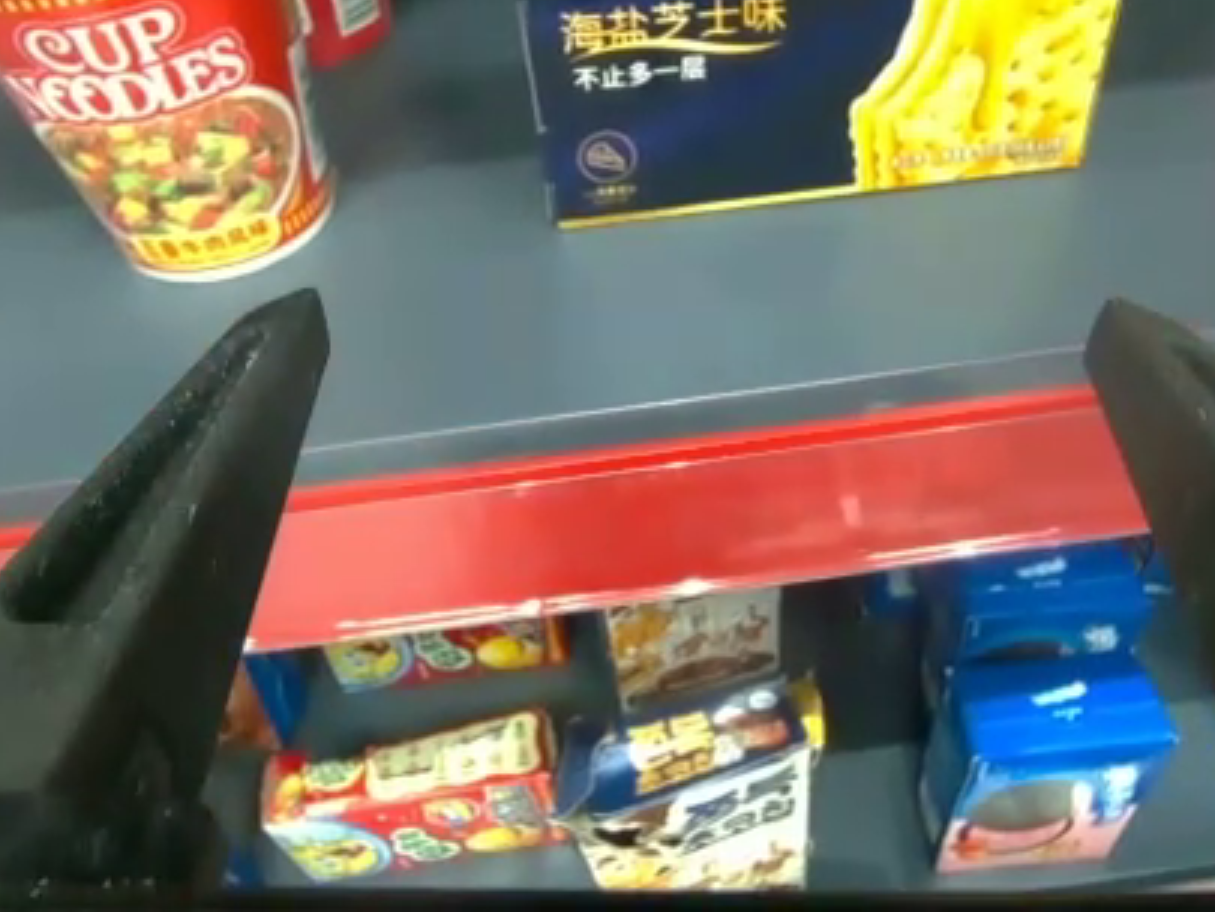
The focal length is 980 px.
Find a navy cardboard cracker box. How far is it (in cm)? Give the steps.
Location: (835, 16)
Opposite edges: (523, 30), (1114, 30)
Size in the image = 1114 - 523 = 591 px
Physical size ≈ 16.2 cm
Depth = focal length × physical size / size in the image = 980 × 16.2 / 591 = 26.9 cm
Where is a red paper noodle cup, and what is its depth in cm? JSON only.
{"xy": [151, 55], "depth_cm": 23.8}
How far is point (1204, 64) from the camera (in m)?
0.340
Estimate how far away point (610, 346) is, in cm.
25.8
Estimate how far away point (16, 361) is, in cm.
26.8
